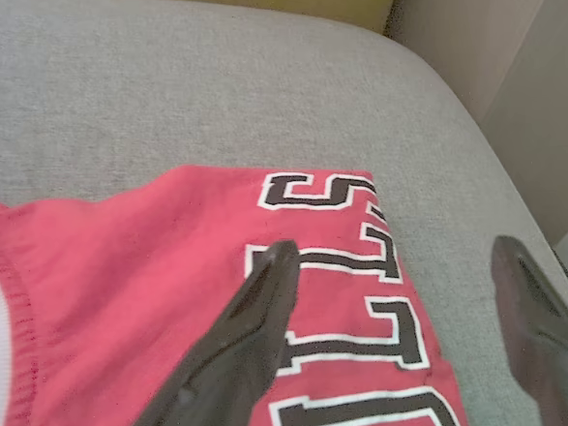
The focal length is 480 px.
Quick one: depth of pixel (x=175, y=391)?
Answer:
Looking through the camera, pixel (x=175, y=391) is about 7.3 cm away.
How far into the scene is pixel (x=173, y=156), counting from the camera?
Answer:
Relative to the camera, pixel (x=173, y=156) sits at a depth of 23.1 cm.
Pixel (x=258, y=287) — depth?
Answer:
From where the picture was taken, pixel (x=258, y=287) is about 9.5 cm away.
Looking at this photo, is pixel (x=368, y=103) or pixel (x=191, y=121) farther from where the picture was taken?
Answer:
Ranking pixel (x=368, y=103) and pixel (x=191, y=121) by depth, the farther comes out as pixel (x=368, y=103).
